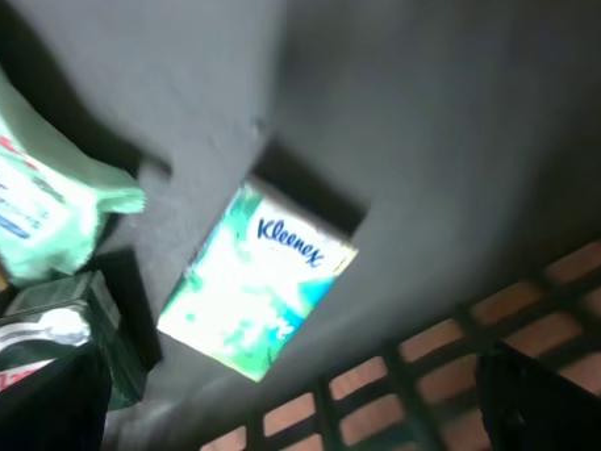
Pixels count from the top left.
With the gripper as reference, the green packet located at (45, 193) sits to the left.
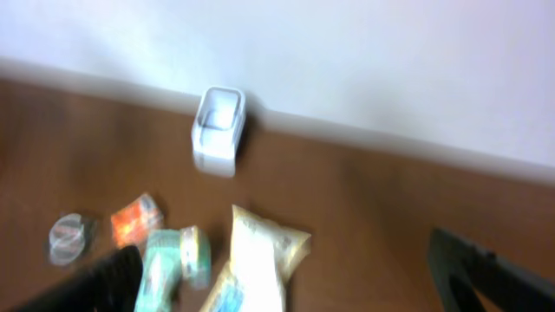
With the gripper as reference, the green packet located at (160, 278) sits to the left.
